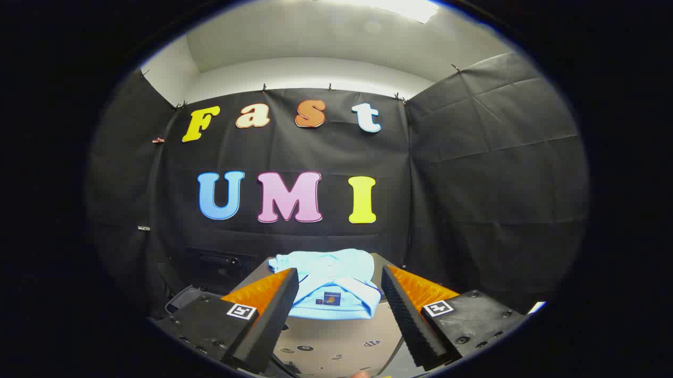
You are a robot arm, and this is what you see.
<question>Which has the larger depth value, the spot at pixel x=222, y=235 or the light blue garment? If something is missing from the image, reply NOT_FOUND.</question>
<answer>spot at pixel x=222, y=235</answer>
